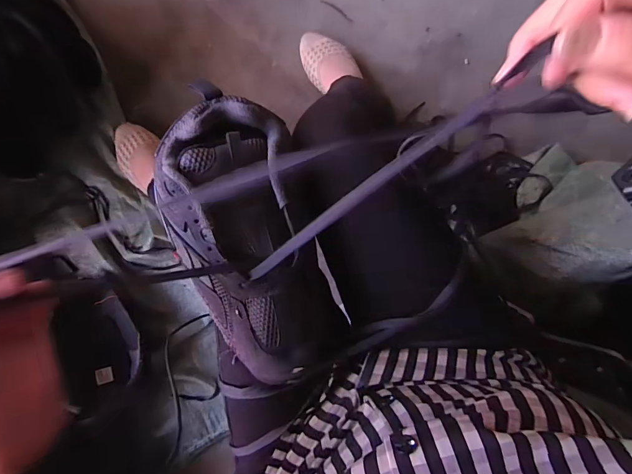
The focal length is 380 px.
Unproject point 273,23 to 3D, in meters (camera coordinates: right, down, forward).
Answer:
(-0.086, -0.428, 0.755)

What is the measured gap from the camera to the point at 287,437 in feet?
1.147

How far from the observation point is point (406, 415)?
0.282 metres

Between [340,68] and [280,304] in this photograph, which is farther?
[340,68]

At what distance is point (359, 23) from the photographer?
0.762 m

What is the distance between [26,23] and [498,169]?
2.758 ft

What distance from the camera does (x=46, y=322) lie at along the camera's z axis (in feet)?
0.869

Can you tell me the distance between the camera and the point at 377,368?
338 mm

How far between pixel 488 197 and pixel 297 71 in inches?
17.69

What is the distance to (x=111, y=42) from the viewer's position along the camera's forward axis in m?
0.752

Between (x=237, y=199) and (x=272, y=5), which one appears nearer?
(x=237, y=199)

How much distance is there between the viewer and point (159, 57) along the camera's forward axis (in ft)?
2.504

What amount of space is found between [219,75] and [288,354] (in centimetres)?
61.2

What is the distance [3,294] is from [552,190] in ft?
2.379

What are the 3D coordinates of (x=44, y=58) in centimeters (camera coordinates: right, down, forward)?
(-43.3, -28.6, 59.9)

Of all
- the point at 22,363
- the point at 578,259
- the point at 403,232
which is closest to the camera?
the point at 22,363

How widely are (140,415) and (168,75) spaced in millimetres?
658

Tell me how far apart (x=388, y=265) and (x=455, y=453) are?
0.159 meters

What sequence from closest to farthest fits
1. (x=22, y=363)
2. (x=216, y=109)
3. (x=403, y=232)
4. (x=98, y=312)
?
1. (x=22, y=363)
2. (x=216, y=109)
3. (x=403, y=232)
4. (x=98, y=312)

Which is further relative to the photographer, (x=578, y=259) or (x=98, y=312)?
(x=98, y=312)

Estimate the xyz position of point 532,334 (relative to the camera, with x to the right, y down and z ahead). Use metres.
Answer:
(0.329, 0.149, 0.576)

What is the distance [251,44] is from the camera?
750mm

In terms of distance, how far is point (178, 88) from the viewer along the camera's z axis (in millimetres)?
756
